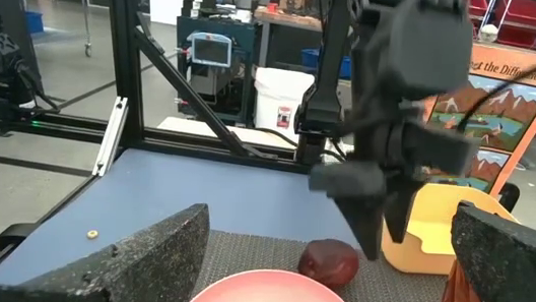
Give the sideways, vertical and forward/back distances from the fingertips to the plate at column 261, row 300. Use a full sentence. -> To touch the plate, the robot must shift its gripper 5 cm left, 23 cm down and 20 cm forward.
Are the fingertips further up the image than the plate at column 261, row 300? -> Yes.
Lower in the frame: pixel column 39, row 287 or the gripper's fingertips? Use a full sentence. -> In the frame, pixel column 39, row 287 appears lower than the gripper's fingertips.
